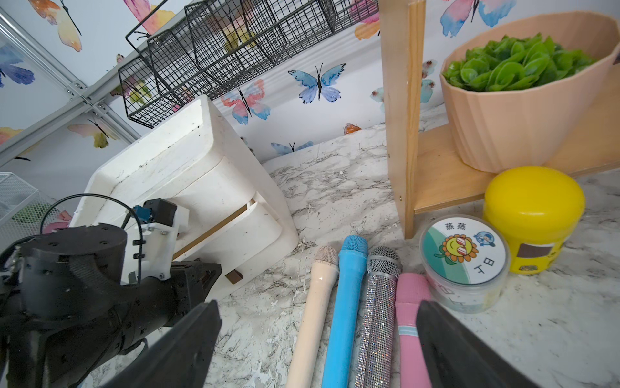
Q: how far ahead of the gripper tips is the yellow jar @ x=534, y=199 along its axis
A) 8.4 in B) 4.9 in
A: B
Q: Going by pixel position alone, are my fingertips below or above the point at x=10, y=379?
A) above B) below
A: A
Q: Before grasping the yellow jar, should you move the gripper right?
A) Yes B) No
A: A
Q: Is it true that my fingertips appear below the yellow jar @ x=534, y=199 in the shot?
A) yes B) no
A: A
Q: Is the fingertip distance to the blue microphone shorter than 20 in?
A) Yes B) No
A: A
